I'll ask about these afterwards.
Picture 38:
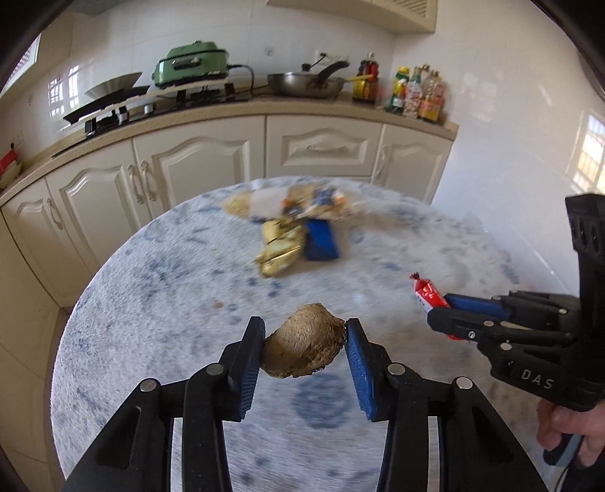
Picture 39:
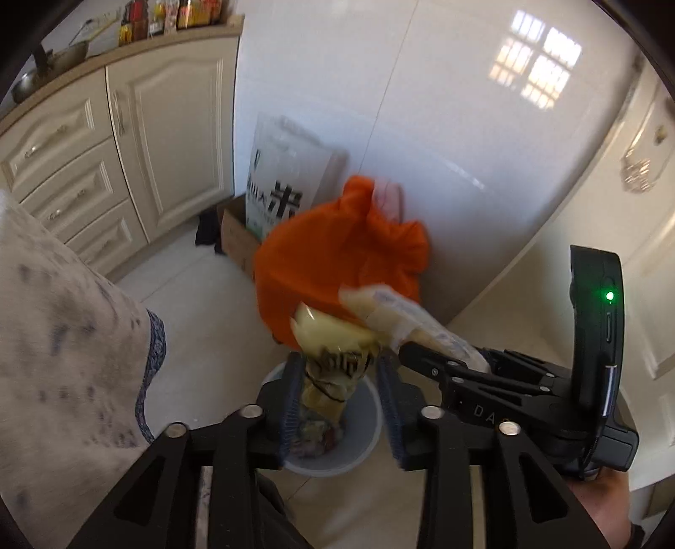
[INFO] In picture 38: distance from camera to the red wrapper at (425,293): 16.0 cm
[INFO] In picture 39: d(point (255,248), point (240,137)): 42.4 cm
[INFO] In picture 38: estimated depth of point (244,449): 10.9 cm
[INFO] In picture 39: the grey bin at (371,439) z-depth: 45.0 cm
